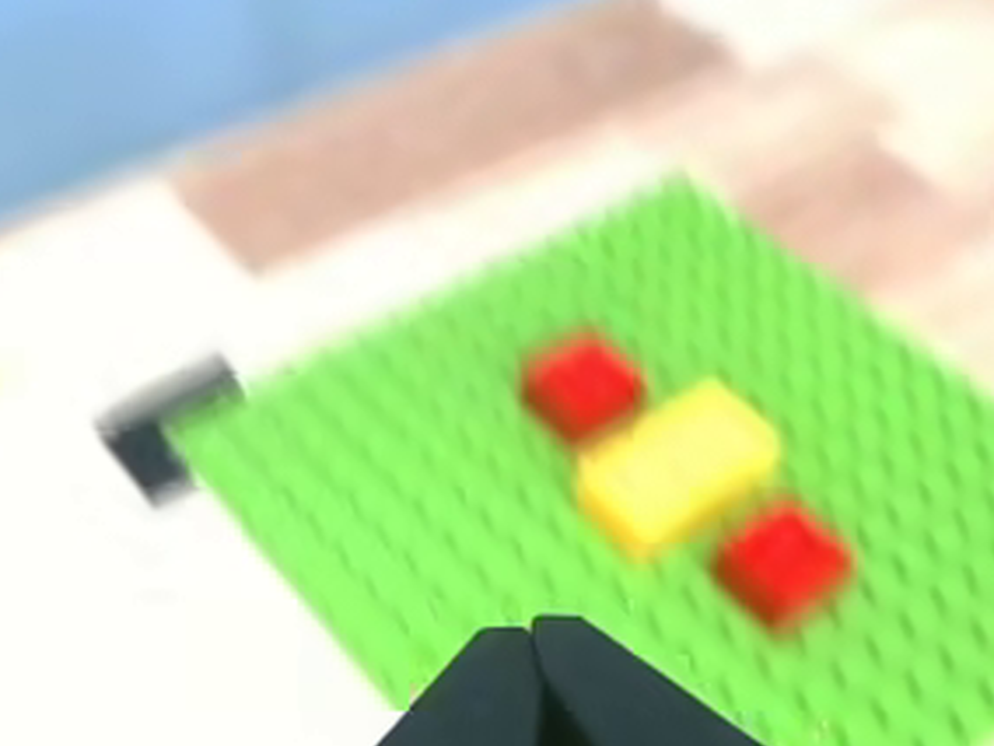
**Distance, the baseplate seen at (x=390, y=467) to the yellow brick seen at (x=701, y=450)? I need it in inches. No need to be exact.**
Close to 4 in.

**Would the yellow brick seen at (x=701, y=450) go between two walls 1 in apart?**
No.

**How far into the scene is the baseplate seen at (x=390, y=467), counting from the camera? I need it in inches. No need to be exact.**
That's 19 in.

